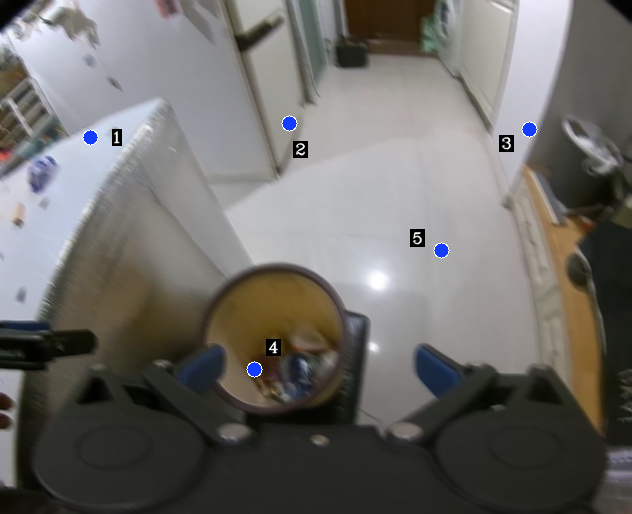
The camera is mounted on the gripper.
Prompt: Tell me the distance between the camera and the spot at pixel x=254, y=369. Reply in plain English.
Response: The camera is separated from the spot at pixel x=254, y=369 by 23.4 inches.

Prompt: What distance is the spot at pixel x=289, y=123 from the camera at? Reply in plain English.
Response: Along the camera's viewing axis, the spot at pixel x=289, y=123 is 53.5 inches out.

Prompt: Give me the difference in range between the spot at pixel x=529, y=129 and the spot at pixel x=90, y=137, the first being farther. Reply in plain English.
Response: From the viewpoint, the spot at pixel x=529, y=129 is farther than the spot at pixel x=90, y=137 by approximately 14.8 inches.

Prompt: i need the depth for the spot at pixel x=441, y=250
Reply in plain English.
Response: The distance between the lens and the spot at pixel x=441, y=250 is 41.2 inches.

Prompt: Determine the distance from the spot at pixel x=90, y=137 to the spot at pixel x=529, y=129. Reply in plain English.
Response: The straight-line distance between the spot at pixel x=90, y=137 and the spot at pixel x=529, y=129 is 53.1 inches.

